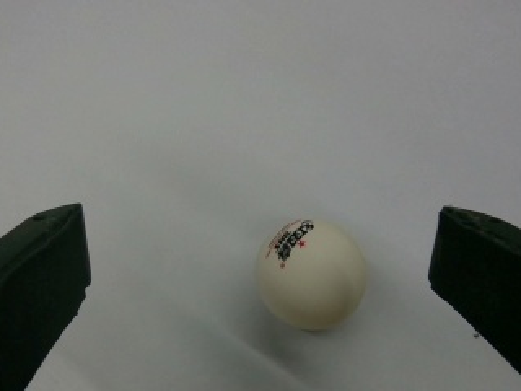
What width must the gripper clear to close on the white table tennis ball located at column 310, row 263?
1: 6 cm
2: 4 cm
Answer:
2: 4 cm
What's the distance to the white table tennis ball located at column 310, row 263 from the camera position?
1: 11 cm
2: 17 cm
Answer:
1: 11 cm
